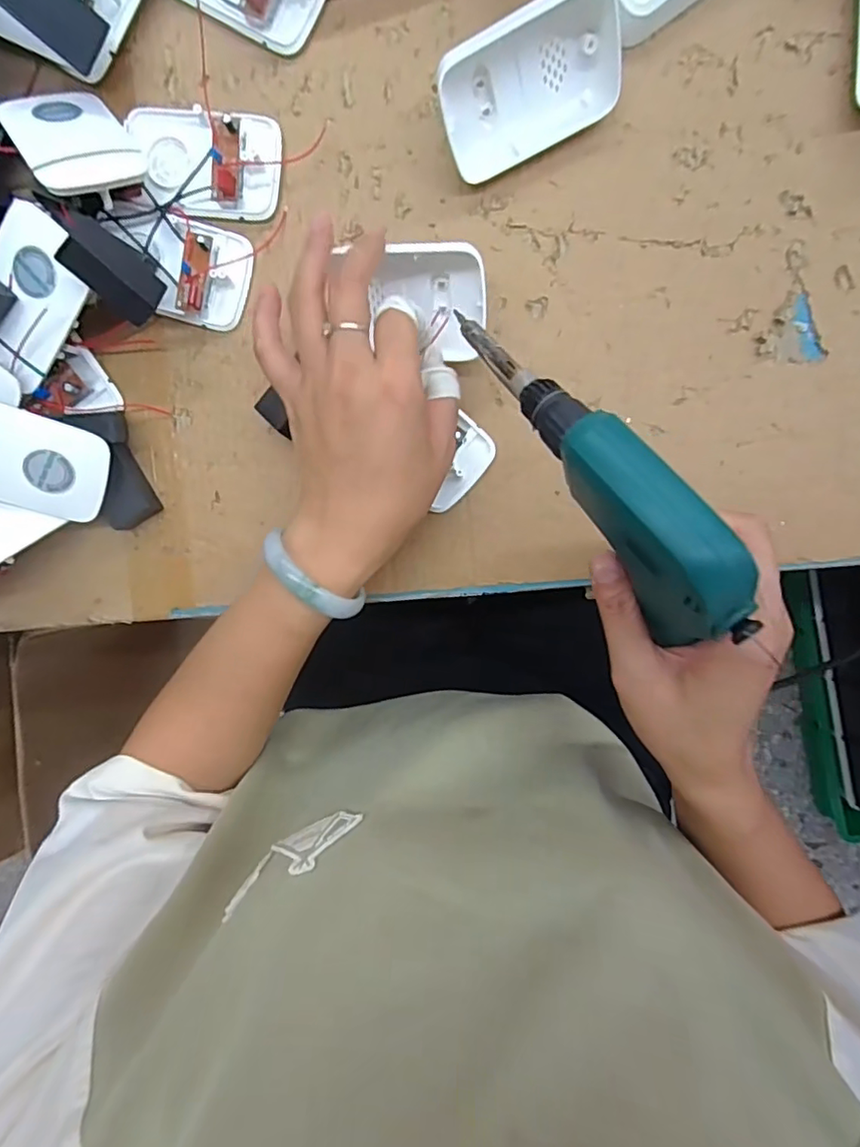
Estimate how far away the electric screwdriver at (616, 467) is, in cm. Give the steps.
Edges: (457, 311), (668, 648)
Actual size parallel to the image plane ~ 16.5 cm
Apparent size = sqrt((668 - 457)**2 + (648 - 311)**2) = 398 px
Focal length ~ 560 px
Distance from the camera = focal length * actual size / apparent size = 560 * 16.5 / 398 = 23.2 cm
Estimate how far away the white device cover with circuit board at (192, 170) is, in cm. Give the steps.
Edges: (127, 131), (282, 131)
Actual size parallel to the image plane ~ 9.2 cm
Apparent size = 282 - 127 = 155 px
Distance from the camera = focal length * actual size / apparent size = 560 * 9.2 / 155 = 33.2 cm
